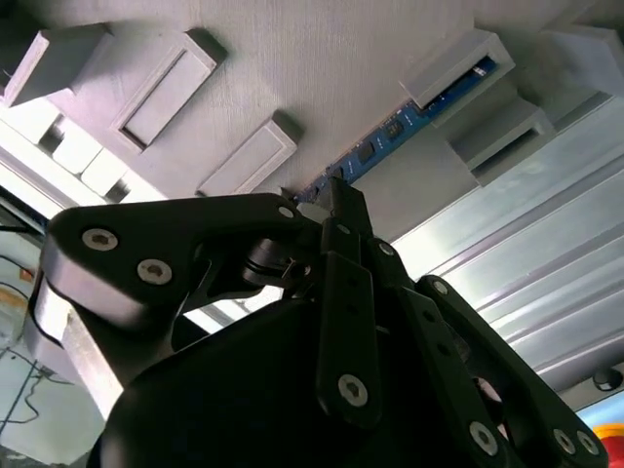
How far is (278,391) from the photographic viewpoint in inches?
2.66

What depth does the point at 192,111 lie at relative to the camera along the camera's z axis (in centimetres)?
17.7

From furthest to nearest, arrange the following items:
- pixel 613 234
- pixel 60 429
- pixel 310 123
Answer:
pixel 60 429
pixel 613 234
pixel 310 123

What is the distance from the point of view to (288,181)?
0.194 meters

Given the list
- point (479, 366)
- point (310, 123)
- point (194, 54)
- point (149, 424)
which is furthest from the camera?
point (310, 123)

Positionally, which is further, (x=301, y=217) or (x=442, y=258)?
(x=442, y=258)

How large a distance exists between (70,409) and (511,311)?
1799 millimetres

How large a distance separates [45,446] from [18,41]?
81.14 inches

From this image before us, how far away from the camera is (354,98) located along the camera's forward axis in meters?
0.172

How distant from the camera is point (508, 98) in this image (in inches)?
6.64

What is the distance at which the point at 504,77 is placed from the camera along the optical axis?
0.165 meters

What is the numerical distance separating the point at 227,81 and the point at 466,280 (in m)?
0.174

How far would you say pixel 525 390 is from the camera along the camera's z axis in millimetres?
93

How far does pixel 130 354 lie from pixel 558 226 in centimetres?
22.3

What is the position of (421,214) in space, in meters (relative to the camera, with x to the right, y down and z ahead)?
(0.059, -0.008, 0.205)

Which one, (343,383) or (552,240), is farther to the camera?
(552,240)

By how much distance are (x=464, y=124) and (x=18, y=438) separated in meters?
2.151

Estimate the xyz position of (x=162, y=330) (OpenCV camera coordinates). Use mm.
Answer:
(-29, 19, 76)

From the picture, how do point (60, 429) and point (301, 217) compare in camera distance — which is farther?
point (60, 429)

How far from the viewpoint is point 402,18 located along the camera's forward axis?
15.4 centimetres

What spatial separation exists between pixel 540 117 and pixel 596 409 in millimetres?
200

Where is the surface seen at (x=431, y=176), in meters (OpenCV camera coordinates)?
(0.060, -0.027, 0.192)

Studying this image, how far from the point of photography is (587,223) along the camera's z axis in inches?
8.27
